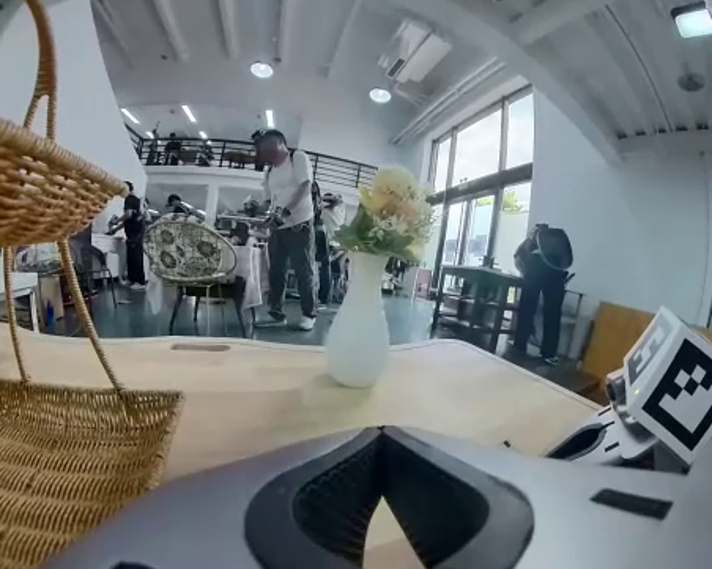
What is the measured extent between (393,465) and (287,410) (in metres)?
0.224

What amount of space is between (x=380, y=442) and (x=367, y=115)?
694.1 cm

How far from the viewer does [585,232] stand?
2.078 meters

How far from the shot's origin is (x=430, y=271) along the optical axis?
5325mm

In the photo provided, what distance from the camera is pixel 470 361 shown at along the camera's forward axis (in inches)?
19.29

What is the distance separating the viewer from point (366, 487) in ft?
0.242

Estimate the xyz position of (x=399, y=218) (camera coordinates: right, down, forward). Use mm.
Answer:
(55, -86, 300)

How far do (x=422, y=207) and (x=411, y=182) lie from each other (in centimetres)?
4.3

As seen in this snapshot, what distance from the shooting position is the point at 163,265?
1048 mm

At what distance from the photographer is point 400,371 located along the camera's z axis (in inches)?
16.24

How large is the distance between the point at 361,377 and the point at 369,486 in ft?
0.871

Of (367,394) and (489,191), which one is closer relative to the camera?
(367,394)

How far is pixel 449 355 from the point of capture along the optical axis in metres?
0.520

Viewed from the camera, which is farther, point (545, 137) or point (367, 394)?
point (545, 137)

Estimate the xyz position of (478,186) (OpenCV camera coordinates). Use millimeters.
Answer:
(2376, -1999, 4263)

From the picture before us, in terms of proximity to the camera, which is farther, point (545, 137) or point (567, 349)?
point (545, 137)

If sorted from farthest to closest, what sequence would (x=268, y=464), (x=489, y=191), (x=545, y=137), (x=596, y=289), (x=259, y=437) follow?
(x=489, y=191)
(x=545, y=137)
(x=596, y=289)
(x=259, y=437)
(x=268, y=464)

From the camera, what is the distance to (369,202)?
0.321m

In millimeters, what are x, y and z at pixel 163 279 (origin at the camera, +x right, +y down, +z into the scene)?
(-1015, -49, 1082)

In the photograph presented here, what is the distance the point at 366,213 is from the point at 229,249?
1.112 metres

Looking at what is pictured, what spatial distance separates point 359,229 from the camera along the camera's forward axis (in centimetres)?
30.8

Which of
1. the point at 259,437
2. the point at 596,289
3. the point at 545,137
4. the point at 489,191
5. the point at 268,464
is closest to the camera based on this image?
the point at 268,464

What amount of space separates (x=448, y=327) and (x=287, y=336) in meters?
1.855
